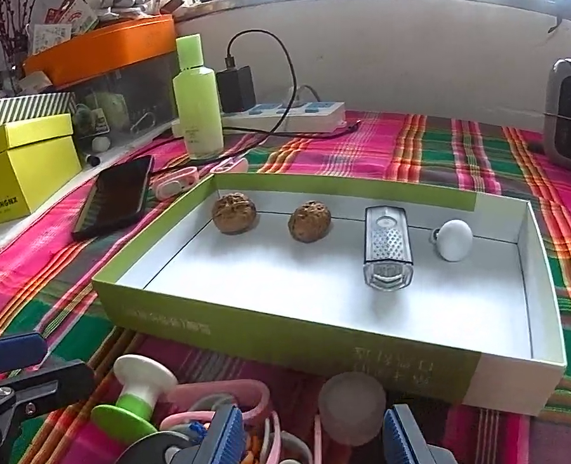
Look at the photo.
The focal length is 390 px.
<question>Tell me how far into the scene the frosted cap at 352,406 sits, measured from the camera.</question>
<answer>13.8 centimeters</answer>
<question>Looking at this photo, is point 362,353 or point 352,122 farther from where the picture was taken?</question>
<answer>point 352,122</answer>
<question>For the log: distance between point 177,435 and the tray at 281,330?</question>
<answer>6.2 centimeters</answer>
<question>What's the depth of the tray at 281,330 in this frame?</question>
<answer>16.2 centimeters</answer>
<question>Can you measure the frosted cap at 352,406 to point 527,178?</question>
<answer>32.8 centimeters</answer>
<question>How far does point 458,200 lie from the point of view of this shot?</question>
<answer>24.7 centimeters</answer>
<question>distance from camera to point 177,435?</question>
<answer>12.7 centimeters</answer>
